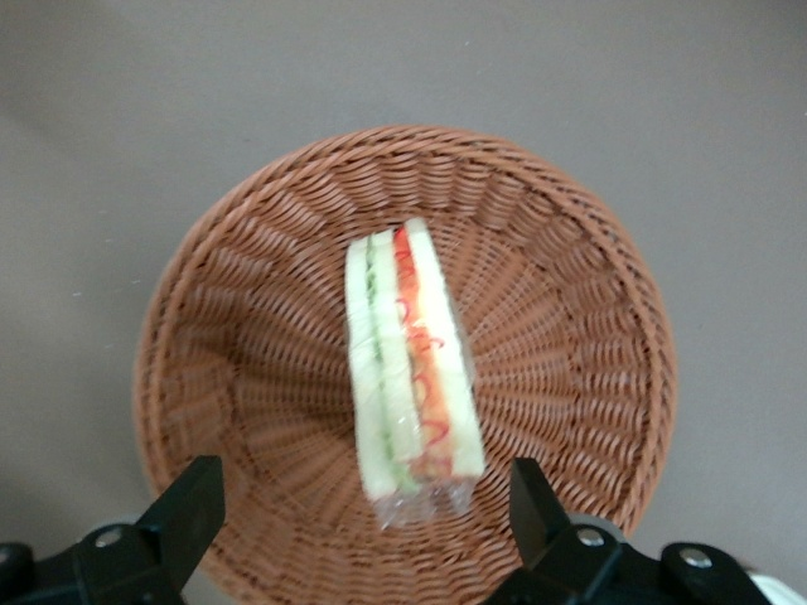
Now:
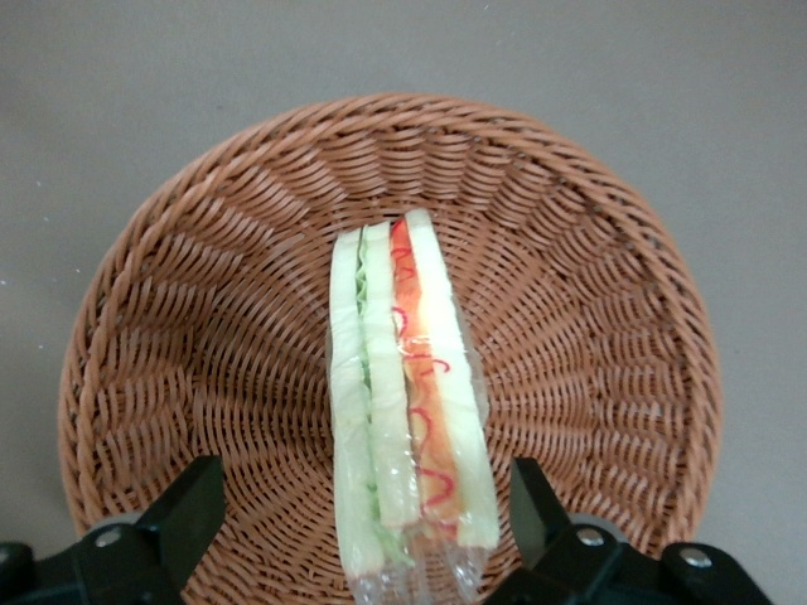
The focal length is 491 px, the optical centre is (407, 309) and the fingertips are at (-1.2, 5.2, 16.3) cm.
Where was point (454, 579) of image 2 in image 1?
[451, 500]
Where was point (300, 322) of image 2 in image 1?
[322, 316]
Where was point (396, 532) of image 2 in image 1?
[405, 467]
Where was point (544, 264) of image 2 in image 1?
[524, 258]
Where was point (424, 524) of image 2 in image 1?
[426, 459]
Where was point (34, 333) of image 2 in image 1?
[104, 335]
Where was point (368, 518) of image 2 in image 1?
[384, 457]
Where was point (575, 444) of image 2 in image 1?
[559, 411]
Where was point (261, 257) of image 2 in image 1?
[287, 263]
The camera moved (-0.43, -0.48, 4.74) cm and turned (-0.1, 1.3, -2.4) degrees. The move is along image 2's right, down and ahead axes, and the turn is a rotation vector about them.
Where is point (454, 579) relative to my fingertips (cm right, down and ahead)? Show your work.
In image 1: (451, 500)
Lens distortion: small
Without the rotation = (451, 500) rotated by (0.1, -1.3, 2.4) degrees = (432, 500)
Parallax in y = 500 - 579 = -79 px
Pixels from centre = 500 - 309 = 191 px
Depth = (focal length * move down - pixels from centre * move ahead) / parallax = (491 * (-0.48) - 191 * 4.74) / (-79) = (-235.68 - 905.34) / (-79) = -1141.02 / (-79) = 14.4 cm
Right of the camera = (x - centre x) * depth / focal length = (454 - 407) * 14.4 / 491 = 1.4 cm
Down from the camera = (y - centre y) * depth / focal length = (579 - 309) * 14.4 / 491 = 7.9 cm
Offset = (right, down, depth) - fingertips = (1.4, 7.9, 14.4) - (-1.2, 5.2, 16.3) = (2.6, 2.7, -1.9) cm
Between the fingers? no
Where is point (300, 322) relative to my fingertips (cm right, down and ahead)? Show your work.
In image 1: (322, 316)
Lens distortion: small, but the point shifts too little to triangulate reliably
Estimated depth ~ 24.9 cm
Right of the camera = (x - centre x) * depth / focal length = (300 - 407) * 24.9 / 491 = -5.4 cm
Down from the camera = (y - centre y) * depth / focal length = (322 - 309) * 24.9 / 491 = 0.7 cm
Offset = (right, down, depth) - fingertips = (-5.4, 0.7, 24.9) - (-1.2, 5.2, 16.3) = (-4.2, -4.5, 8.6) cm
Between the fingers? no
